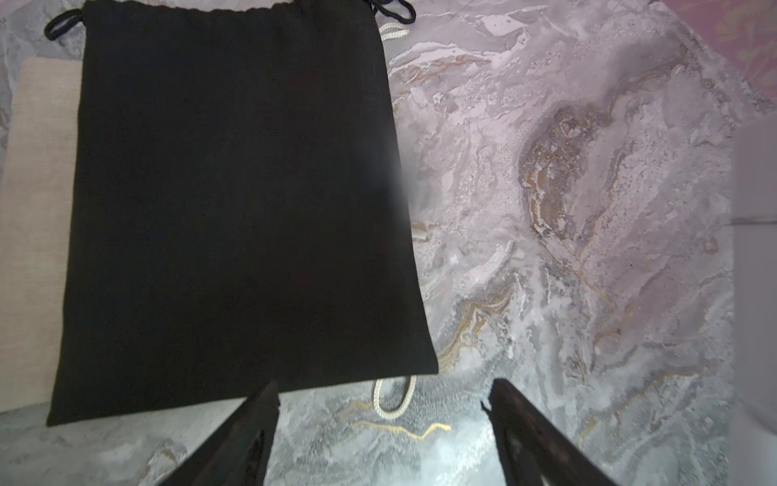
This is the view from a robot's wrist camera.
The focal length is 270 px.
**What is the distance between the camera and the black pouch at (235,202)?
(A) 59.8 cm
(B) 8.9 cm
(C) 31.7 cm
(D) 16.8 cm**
D

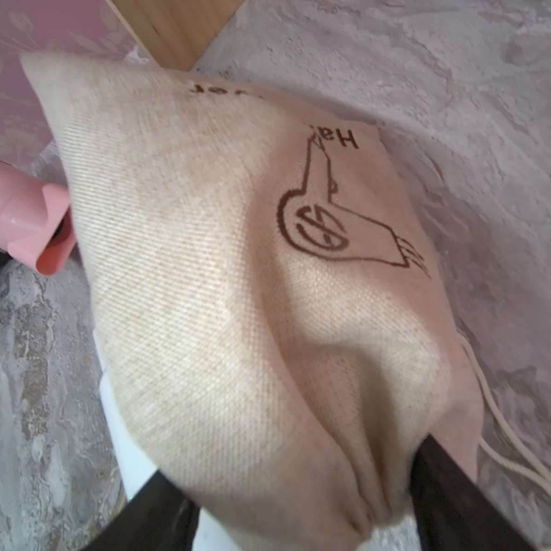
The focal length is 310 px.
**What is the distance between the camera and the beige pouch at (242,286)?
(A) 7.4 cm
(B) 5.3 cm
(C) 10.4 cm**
A

